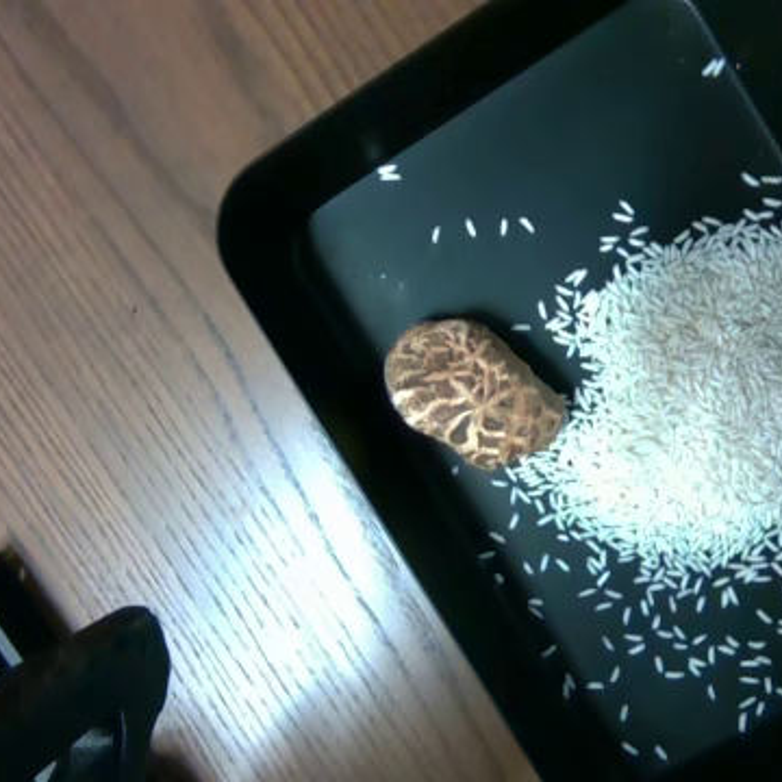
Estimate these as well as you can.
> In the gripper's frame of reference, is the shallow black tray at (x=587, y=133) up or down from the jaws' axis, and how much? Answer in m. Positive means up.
0.045
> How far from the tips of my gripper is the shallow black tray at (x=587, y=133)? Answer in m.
0.198
